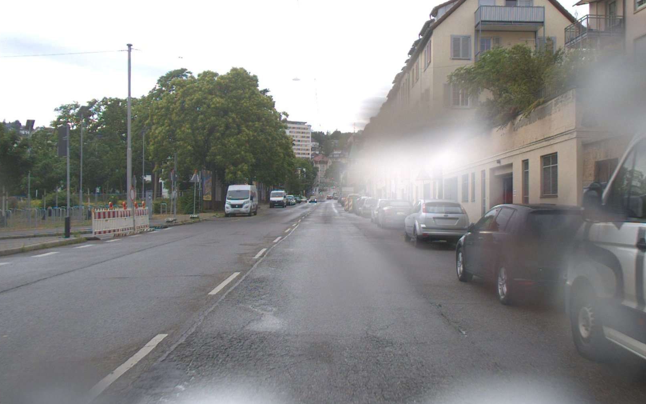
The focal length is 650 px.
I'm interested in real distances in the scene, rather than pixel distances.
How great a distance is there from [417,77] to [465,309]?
46.8 metres

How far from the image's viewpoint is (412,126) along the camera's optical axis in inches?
2235

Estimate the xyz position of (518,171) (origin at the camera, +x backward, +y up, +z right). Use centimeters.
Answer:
(-2514, 114, 770)

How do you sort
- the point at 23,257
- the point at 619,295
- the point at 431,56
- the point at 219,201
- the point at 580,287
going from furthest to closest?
the point at 219,201
the point at 431,56
the point at 23,257
the point at 580,287
the point at 619,295

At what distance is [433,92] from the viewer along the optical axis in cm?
4574

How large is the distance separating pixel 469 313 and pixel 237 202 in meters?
43.4

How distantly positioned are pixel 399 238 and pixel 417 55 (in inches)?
1287

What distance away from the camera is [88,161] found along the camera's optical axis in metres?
45.3

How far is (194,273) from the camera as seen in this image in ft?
42.2

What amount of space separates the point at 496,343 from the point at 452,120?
40.2 meters

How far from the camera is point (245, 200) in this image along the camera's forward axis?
51227mm

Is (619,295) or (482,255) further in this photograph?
(482,255)

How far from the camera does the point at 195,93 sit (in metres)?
56.5

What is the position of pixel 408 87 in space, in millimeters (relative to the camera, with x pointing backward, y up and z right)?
(-58542, 9918, 7776)

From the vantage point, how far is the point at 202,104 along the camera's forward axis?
187ft

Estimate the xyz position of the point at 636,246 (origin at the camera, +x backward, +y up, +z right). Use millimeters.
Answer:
(-5440, -360, 2680)

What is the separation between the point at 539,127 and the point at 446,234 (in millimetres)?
5664

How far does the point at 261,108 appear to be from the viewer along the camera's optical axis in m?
58.3

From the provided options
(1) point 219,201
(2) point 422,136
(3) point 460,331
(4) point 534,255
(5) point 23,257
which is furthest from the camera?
(1) point 219,201

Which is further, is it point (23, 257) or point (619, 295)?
point (23, 257)

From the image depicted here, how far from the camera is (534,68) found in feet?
74.1

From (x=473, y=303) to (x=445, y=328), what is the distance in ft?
6.19
